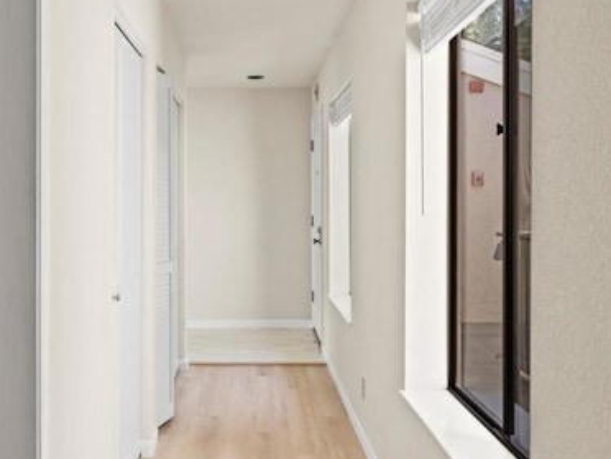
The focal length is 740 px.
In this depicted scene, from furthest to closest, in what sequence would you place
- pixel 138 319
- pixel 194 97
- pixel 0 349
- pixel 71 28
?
pixel 194 97 → pixel 138 319 → pixel 71 28 → pixel 0 349

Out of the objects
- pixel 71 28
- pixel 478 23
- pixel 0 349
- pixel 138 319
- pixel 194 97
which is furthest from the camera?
pixel 194 97

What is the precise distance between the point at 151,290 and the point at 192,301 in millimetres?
3963

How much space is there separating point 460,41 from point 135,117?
5.38 feet

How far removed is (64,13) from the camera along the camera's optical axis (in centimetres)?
202

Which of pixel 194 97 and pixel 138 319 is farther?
pixel 194 97

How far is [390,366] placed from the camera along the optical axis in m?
3.30

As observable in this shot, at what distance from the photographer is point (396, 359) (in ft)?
10.3

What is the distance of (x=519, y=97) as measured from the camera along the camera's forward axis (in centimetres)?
218

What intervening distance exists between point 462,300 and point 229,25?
9.12 feet

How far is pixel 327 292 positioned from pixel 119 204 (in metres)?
3.31

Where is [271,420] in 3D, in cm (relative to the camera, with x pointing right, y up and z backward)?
(-21, -117, -461)

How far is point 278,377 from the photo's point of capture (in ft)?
18.8

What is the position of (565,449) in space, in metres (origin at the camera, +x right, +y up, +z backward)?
(0.47, -0.40, -1.40)

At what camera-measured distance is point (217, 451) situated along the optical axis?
4.02 m

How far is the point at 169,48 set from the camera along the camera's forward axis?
4689 mm

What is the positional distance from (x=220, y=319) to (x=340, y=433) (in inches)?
144

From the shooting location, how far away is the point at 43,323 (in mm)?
1796

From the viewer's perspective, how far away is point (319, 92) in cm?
682

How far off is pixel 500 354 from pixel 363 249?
1.76m

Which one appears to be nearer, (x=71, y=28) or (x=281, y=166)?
(x=71, y=28)

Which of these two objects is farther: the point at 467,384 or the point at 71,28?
the point at 467,384

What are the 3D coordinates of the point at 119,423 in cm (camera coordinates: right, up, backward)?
(-83, -86, -326)
